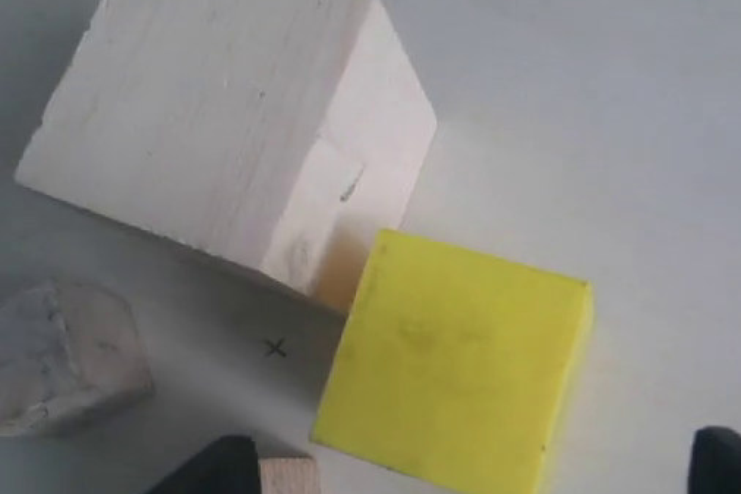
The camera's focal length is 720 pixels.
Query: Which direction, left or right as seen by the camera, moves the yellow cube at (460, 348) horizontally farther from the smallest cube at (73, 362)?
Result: right
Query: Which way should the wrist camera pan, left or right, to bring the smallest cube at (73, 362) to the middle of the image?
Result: left
